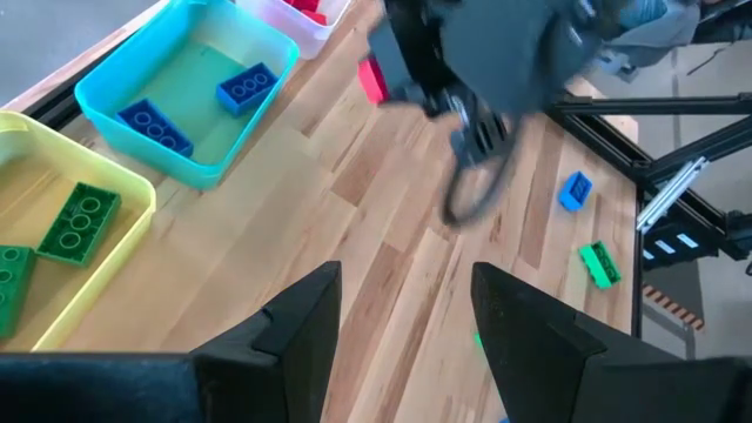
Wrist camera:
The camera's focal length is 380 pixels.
In the end effector's own frame, reaching the blue brick at (142, 116) takes a move of 23.2 centimetres left, 2.1 centimetres up and 26.6 centimetres forward.
Getting the TCP in line with the teal bin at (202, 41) takes 21.3 centimetres left and 9.5 centimetres up.
Measured at the fingertips, my distance to the green block at (72, 241) is 31.8 centimetres.
The forward offset of the teal bin from the gripper's fingertips along the gripper's pointing direction is 37.7 centimetres.
